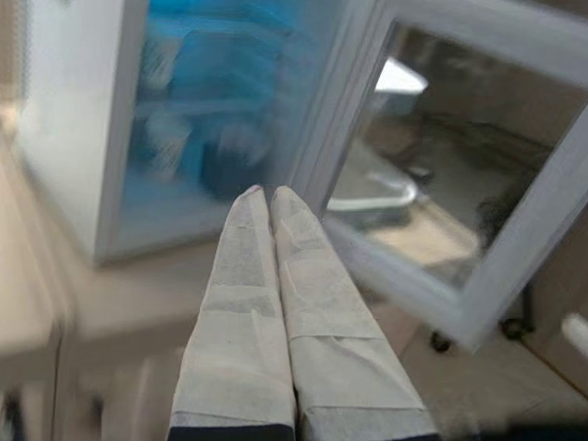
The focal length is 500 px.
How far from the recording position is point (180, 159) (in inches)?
33.16

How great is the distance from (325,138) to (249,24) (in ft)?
0.786

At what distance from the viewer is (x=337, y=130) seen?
2.611 feet

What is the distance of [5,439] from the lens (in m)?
0.805

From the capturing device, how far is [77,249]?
2.348ft

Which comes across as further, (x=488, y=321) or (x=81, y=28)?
(x=488, y=321)

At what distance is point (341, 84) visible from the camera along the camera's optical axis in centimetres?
76.6

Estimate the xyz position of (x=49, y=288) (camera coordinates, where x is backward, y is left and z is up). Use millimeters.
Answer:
(-599, 310, -86)

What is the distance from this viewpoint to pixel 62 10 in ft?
1.987

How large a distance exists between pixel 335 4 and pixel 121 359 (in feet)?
1.937

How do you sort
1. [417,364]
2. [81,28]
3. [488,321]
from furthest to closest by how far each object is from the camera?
[417,364] → [488,321] → [81,28]

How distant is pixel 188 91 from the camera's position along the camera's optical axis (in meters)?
0.864

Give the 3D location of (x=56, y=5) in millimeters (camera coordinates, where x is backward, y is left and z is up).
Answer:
(-614, 304, 276)

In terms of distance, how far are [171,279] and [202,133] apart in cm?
25.7

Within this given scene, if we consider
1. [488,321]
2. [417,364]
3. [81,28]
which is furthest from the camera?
[417,364]

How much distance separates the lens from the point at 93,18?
552mm

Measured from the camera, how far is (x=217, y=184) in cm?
82.2

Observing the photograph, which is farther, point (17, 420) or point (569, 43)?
point (17, 420)

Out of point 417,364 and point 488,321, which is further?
point 417,364

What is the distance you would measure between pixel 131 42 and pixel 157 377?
64.4cm

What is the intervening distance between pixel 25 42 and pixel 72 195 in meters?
0.251

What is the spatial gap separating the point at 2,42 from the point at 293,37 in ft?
2.041

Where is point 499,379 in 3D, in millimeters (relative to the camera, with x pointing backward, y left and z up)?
(-2283, -873, -689)
